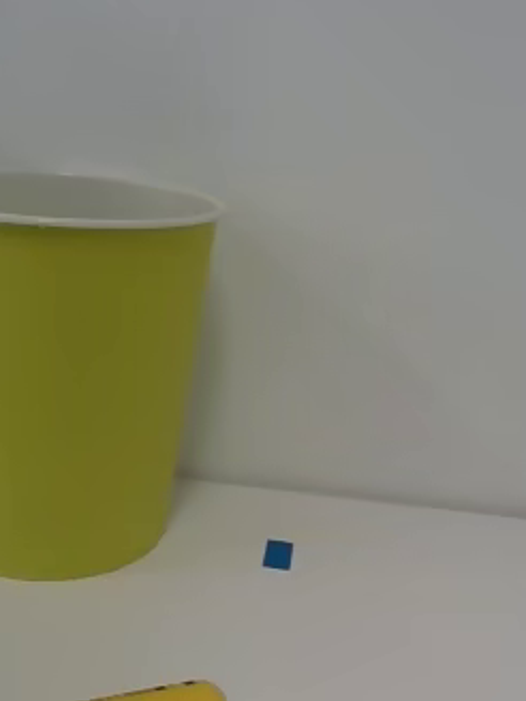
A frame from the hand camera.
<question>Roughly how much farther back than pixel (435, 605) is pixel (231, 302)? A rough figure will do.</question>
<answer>105 millimeters</answer>
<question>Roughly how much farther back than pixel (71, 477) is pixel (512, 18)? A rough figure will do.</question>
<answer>87 millimeters</answer>
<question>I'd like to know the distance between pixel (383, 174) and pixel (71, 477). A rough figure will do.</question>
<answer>307 millimeters</answer>
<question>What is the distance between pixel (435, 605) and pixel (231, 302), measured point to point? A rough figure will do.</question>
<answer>267 millimeters</answer>
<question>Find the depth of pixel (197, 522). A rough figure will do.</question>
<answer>612 millimeters</answer>
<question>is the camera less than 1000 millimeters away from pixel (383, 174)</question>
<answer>yes</answer>
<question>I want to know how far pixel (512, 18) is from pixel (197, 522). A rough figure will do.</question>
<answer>409 millimeters</answer>
